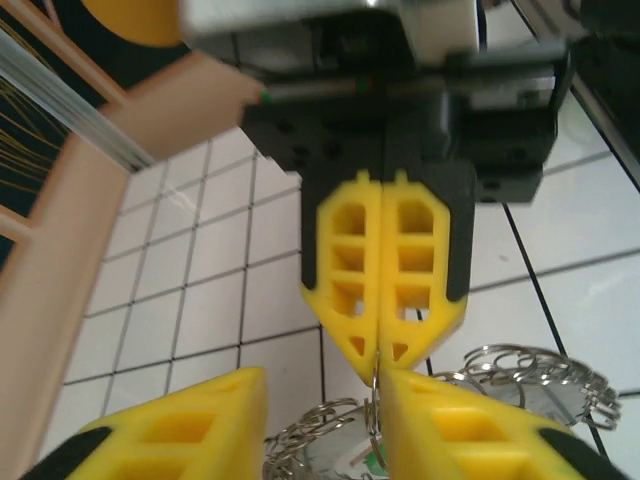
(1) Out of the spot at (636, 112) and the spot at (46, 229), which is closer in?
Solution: The spot at (636, 112).
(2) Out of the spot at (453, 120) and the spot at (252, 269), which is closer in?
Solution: The spot at (453, 120).
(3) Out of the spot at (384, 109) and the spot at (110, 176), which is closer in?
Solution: The spot at (384, 109).
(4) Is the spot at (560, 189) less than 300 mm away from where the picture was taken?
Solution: No.
